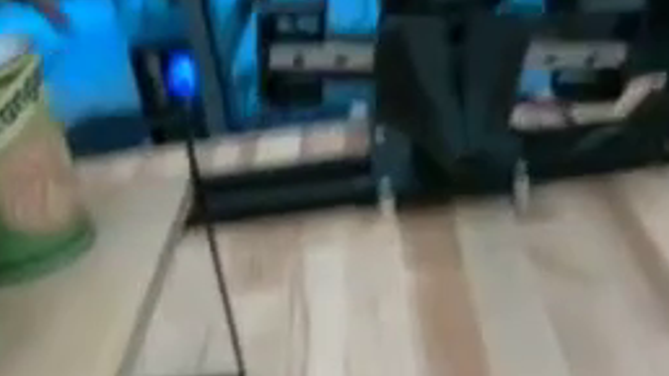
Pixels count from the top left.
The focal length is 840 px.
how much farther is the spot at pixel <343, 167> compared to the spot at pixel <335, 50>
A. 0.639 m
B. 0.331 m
B
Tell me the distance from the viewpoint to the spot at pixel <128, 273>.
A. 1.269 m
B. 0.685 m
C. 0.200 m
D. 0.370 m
D
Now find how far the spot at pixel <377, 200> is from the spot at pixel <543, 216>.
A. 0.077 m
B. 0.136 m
B
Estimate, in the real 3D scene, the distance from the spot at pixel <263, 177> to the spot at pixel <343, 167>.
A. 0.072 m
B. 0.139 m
A
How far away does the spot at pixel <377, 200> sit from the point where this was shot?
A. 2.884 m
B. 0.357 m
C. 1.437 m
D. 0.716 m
D
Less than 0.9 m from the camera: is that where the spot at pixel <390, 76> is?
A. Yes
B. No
A
